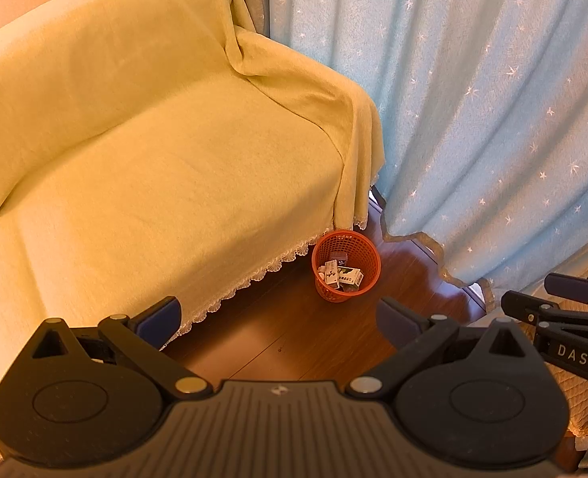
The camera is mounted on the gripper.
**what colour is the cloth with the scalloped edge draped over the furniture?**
yellow

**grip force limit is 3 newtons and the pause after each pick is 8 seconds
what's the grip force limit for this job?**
3 newtons

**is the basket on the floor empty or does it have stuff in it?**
it has a few small items in it.

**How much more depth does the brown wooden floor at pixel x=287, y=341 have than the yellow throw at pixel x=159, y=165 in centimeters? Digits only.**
23.1

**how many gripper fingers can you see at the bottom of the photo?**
there are two gripper fingers.

